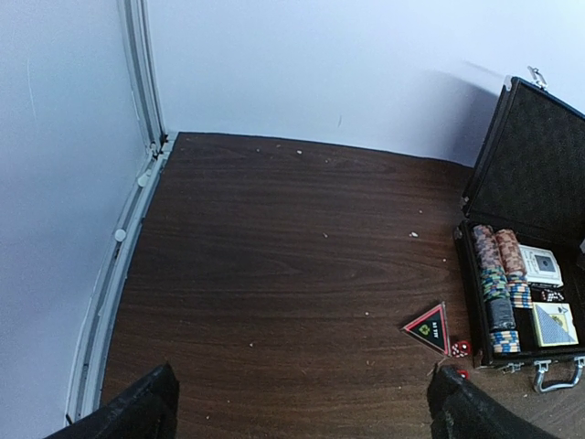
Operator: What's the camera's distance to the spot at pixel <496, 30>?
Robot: Measured from the camera, the spot at pixel <496, 30> is 326 millimeters away.
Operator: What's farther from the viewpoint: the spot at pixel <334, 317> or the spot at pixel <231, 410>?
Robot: Depth comparison of the spot at pixel <334, 317> and the spot at pixel <231, 410>: the farther is the spot at pixel <334, 317>.
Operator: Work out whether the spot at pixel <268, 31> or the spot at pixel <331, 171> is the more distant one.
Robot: Seen from the camera, of the spot at pixel <268, 31> and the spot at pixel <331, 171> the further one is the spot at pixel <331, 171>.
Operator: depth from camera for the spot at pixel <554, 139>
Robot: The distance between the camera and the spot at pixel <554, 139> comes out to 322 millimeters.
